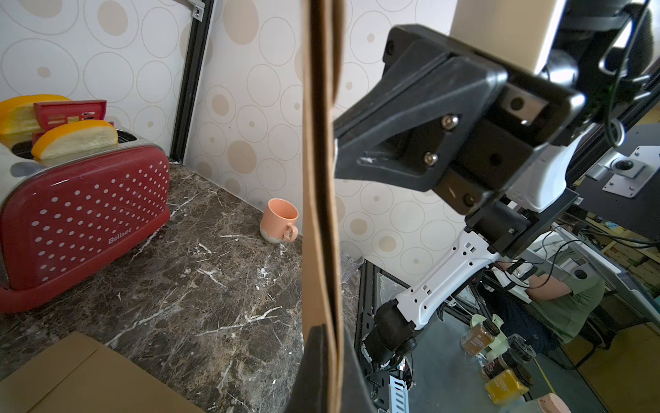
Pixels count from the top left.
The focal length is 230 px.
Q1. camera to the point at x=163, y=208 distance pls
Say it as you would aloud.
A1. five hundred three millimetres

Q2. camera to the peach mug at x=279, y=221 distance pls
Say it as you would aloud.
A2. six hundred ten millimetres

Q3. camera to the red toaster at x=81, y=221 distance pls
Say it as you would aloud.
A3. three hundred twenty-nine millimetres

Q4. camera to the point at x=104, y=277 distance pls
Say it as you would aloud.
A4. three hundred ninety-seven millimetres

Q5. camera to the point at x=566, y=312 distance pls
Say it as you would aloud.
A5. one thousand two hundred sixty-five millimetres

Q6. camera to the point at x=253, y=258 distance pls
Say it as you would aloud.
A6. five hundred eighty-four millimetres

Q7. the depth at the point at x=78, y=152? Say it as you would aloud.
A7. three hundred twenty millimetres

